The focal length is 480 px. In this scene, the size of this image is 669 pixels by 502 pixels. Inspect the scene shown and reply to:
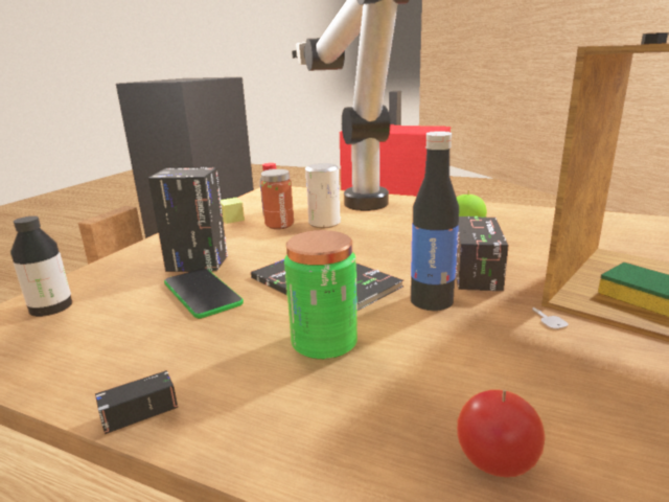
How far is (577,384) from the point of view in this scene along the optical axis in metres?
0.497

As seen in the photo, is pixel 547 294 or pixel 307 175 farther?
pixel 307 175

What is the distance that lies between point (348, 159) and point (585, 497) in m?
1.993

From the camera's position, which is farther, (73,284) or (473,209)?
(473,209)

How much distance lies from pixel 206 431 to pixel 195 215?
15.62 inches

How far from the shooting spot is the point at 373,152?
1.057 meters

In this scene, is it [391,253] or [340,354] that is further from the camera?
[391,253]

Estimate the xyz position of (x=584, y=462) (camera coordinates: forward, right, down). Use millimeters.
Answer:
(403, 210, 177)

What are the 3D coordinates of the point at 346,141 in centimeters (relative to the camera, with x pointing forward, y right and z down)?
(106.4, 2.7, -24.2)

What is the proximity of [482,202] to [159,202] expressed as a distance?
579mm

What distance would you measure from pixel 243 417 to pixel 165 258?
16.03 inches

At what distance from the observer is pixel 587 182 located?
2.176ft

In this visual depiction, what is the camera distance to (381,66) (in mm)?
943

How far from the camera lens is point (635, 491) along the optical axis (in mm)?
375

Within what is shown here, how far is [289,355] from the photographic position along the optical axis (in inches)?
22.26

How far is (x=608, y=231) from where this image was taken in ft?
2.975

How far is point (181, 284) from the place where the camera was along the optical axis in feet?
2.416
